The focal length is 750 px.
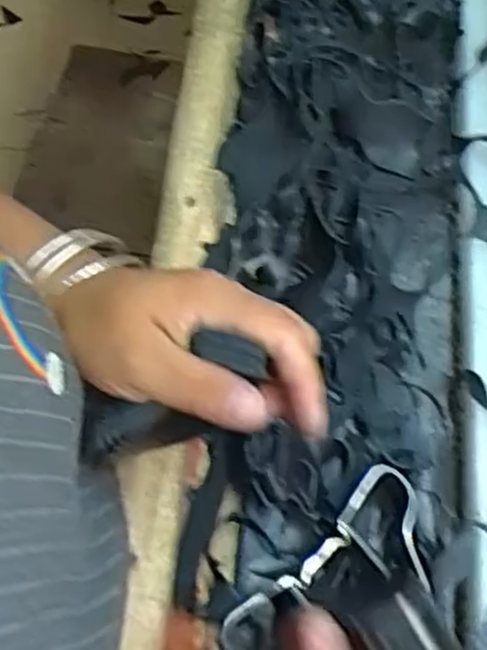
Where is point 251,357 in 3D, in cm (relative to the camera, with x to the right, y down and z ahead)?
(0.4, 1.3, 32.1)

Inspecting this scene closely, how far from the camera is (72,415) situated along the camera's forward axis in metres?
0.317

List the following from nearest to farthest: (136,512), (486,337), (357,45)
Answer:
1. (136,512)
2. (486,337)
3. (357,45)

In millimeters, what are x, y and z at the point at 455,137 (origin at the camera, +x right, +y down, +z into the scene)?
(173, -153, 581)

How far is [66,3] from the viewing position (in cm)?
170.8

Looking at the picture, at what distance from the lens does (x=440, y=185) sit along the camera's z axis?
1.931ft

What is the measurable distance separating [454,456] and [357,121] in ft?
0.873

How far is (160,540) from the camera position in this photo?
1.503 feet

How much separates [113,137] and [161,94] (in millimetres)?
135

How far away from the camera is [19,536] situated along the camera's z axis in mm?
273

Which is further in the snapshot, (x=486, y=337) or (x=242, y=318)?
(x=486, y=337)

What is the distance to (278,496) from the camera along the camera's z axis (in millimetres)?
470

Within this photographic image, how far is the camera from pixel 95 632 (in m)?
0.313

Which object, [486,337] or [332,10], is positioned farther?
[332,10]

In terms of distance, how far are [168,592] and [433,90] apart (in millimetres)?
446

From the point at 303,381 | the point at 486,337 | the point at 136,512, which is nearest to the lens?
the point at 303,381

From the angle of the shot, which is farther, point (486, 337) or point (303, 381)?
point (486, 337)

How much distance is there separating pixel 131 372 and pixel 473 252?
0.313m

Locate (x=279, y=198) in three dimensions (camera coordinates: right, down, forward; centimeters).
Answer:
(2.7, -9.5, 55.4)

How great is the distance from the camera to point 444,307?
56.0cm

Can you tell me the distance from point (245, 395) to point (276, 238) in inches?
9.64

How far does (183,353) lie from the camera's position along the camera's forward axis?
0.322 m

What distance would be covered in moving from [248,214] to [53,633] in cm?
34.2
